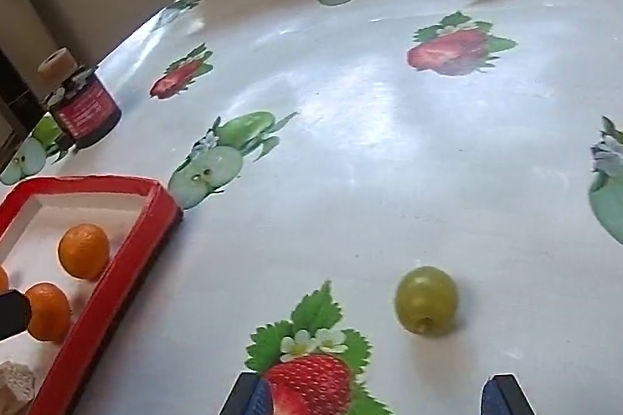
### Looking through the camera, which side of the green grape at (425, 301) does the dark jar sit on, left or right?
Left

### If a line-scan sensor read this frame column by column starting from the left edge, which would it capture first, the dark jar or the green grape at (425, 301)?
The dark jar

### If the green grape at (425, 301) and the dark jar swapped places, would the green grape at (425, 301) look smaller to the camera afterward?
Yes

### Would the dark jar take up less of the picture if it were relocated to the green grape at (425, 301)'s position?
No

